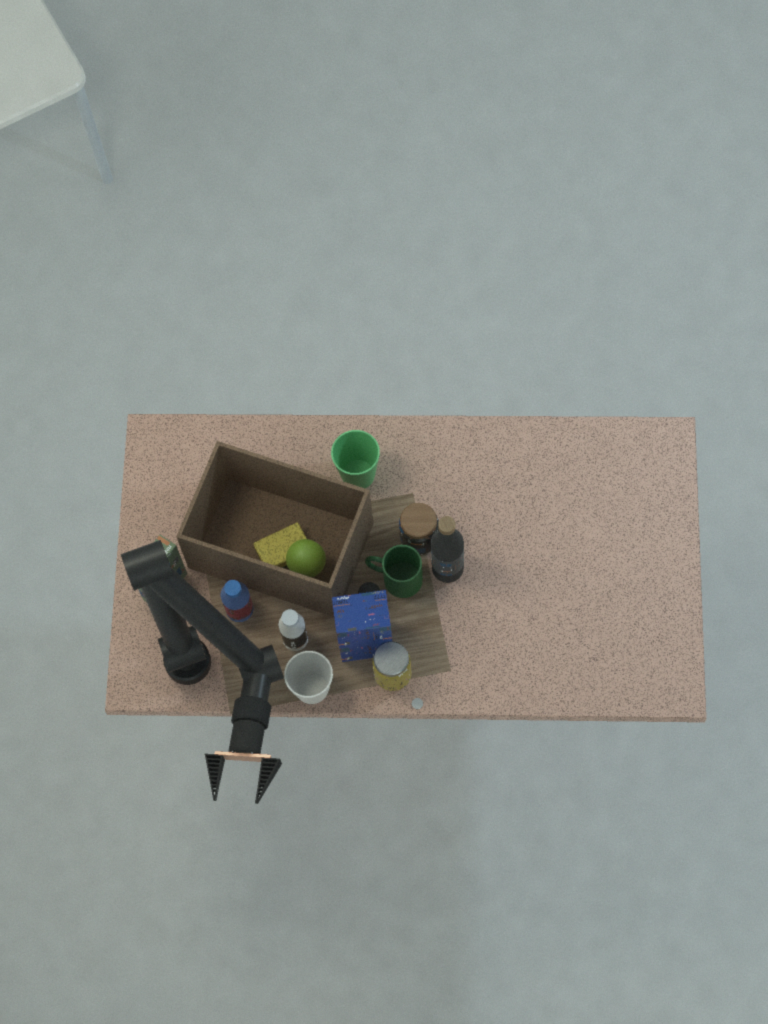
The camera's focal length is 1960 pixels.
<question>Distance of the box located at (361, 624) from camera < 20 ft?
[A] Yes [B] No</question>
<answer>A</answer>
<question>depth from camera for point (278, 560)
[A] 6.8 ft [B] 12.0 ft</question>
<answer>B</answer>
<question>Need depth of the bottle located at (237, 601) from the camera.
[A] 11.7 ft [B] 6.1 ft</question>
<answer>A</answer>
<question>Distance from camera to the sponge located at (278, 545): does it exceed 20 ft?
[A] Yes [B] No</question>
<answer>B</answer>
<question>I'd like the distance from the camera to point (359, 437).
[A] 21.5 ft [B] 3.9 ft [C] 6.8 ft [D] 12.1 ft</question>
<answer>D</answer>
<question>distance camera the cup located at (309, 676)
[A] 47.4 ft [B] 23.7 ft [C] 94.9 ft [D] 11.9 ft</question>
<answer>D</answer>
